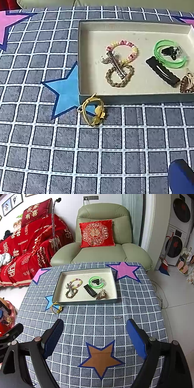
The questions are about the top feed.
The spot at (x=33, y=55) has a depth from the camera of 279 mm.
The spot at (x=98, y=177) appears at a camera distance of 185 mm.
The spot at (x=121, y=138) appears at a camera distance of 207 mm.
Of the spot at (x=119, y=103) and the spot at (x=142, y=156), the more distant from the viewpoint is the spot at (x=119, y=103).
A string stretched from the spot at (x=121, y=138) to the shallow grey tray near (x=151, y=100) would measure 57 mm.
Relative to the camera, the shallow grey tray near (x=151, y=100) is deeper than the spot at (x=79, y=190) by 52 mm.
